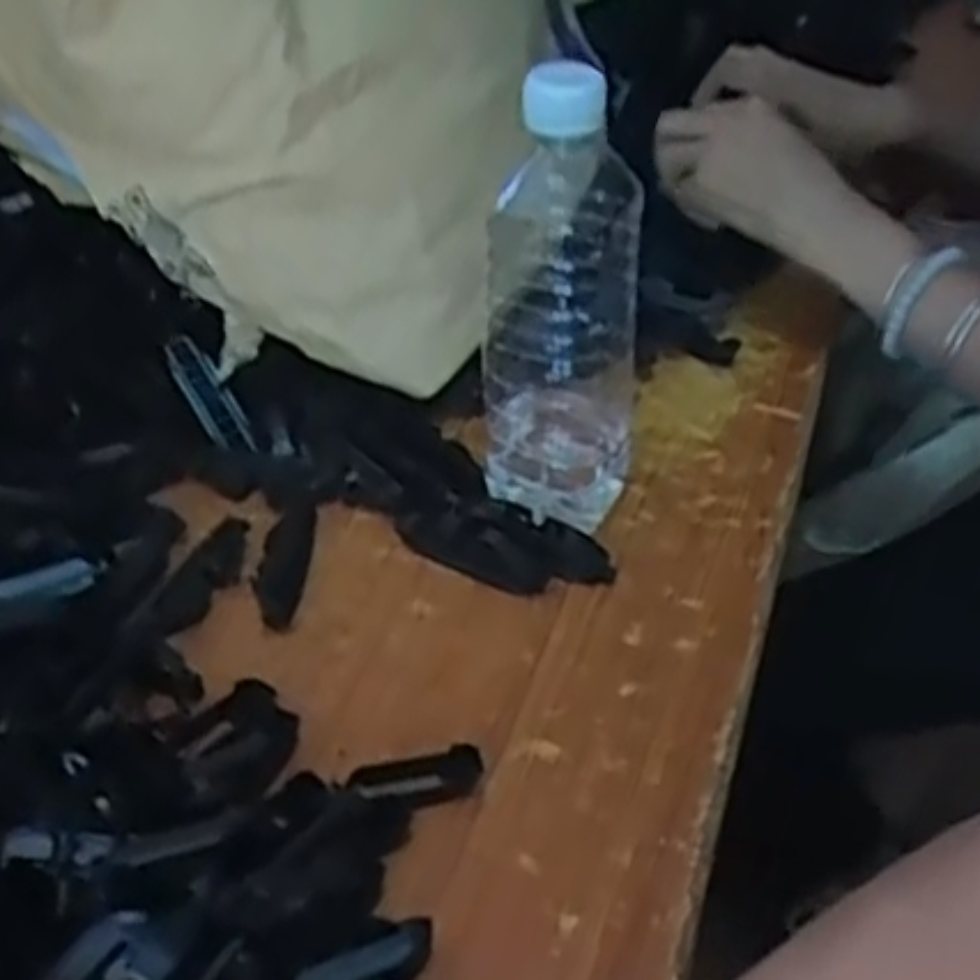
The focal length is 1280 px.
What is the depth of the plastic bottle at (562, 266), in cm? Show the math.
Opposite edges: (576, 59), (556, 521)
Actual size: about 21.0 cm
Apparent size = sqrt((576 - 556)^2 + (521 - 59)^2) = 462 px
Depth = focal length * actual size / apparent size = 1280 * 21.0 / 462 = 58.2 cm
